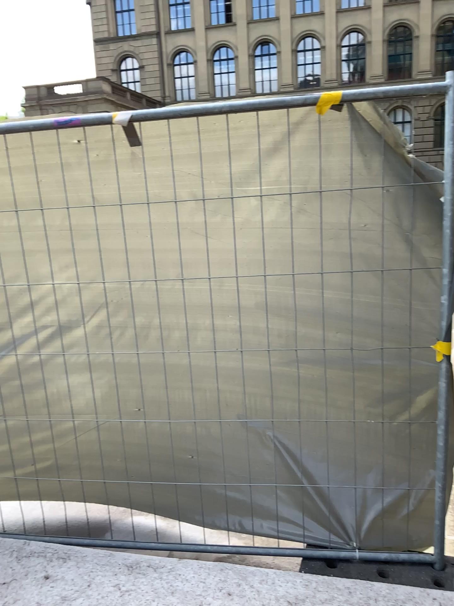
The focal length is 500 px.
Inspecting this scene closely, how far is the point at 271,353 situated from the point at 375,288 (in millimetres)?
564

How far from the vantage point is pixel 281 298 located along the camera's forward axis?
84.4 inches

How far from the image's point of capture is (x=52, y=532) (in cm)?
249

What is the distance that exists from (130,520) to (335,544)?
3.22 feet

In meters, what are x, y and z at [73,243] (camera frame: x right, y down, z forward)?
(-0.70, -0.26, 2.27)

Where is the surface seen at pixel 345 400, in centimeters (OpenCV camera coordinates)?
(51, 43, 220)

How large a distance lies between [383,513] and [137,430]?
124 centimetres

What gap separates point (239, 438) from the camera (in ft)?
8.04

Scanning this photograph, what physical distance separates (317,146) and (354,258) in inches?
17.5

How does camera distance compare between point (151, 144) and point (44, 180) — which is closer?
point (151, 144)

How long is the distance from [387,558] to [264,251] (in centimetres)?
136

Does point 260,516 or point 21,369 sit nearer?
point 260,516

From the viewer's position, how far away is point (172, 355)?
2424 millimetres

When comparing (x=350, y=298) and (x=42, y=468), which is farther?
(x=42, y=468)

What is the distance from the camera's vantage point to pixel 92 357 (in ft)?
8.24

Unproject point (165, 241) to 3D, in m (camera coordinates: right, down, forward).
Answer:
(-0.27, -0.26, 2.17)

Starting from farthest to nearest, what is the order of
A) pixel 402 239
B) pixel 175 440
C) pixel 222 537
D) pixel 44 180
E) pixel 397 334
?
pixel 175 440 → pixel 222 537 → pixel 44 180 → pixel 397 334 → pixel 402 239

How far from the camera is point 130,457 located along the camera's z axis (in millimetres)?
2617

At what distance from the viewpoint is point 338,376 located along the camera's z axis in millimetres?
2168

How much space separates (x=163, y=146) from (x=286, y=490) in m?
1.59

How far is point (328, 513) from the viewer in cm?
221

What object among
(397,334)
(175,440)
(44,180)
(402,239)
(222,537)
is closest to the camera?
(402,239)

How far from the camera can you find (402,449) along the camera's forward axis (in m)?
2.14
